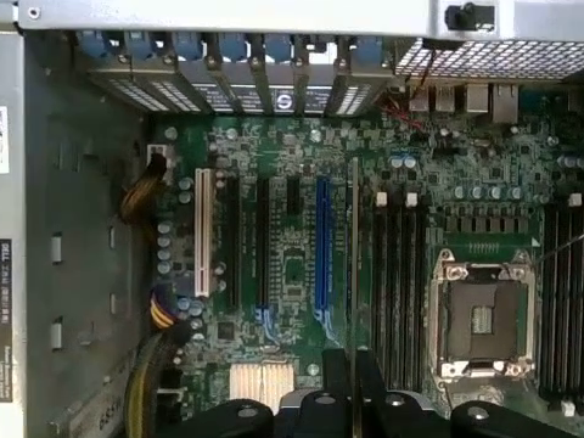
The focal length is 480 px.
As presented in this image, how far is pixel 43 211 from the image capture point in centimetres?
20.2

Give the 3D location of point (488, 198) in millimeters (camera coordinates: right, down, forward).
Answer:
(139, -14, 332)

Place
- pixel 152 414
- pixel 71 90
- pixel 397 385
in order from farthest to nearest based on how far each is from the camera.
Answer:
1. pixel 397 385
2. pixel 152 414
3. pixel 71 90

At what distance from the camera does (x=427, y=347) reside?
0.34 m

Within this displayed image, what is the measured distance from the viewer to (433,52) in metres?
0.24

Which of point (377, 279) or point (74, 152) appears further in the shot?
point (377, 279)

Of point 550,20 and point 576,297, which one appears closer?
point 550,20

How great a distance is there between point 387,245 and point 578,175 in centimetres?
14.7

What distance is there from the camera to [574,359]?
33.4cm

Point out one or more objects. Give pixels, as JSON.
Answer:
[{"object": "ram", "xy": [354, 260]}]

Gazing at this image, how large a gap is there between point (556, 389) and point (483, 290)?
0.09m

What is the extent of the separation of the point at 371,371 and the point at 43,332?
0.14 m

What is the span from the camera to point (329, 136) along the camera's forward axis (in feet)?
1.09

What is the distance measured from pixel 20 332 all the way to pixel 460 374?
0.901ft

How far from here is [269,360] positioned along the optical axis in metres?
0.34

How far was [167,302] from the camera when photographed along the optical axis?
0.32 metres

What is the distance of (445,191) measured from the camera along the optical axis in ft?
1.09

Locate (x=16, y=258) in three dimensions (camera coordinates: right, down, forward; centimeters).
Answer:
(-10.6, 1.5, 18.9)
